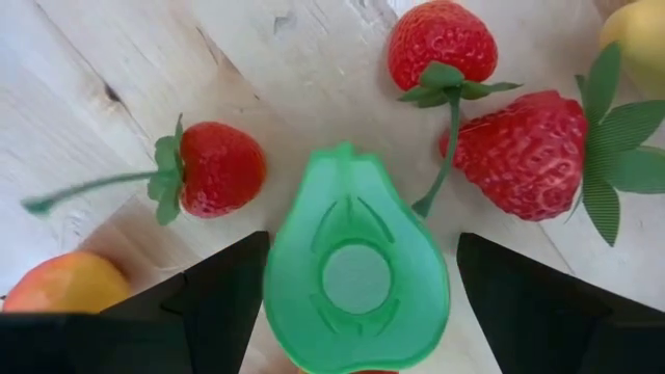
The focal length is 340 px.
| sensor-to-green stem located at [37, 206] distance | 10.8 cm |
| TCP correction for the green stem located at [37, 206] | 10.6 cm left, then 1.3 cm up |
| the strawberry located at [521, 145] above/below tool axis (wrist cam) | 3.8 cm up |
| the strawberry located at [521, 145] horizontal side vs hand | right |
